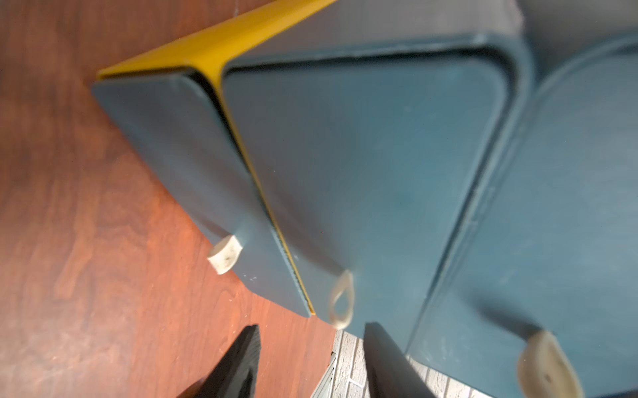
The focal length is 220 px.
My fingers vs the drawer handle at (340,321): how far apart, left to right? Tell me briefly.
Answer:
Close to 12 millimetres to the right.
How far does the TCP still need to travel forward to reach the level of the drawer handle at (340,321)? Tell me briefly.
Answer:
10 millimetres along the approach axis.
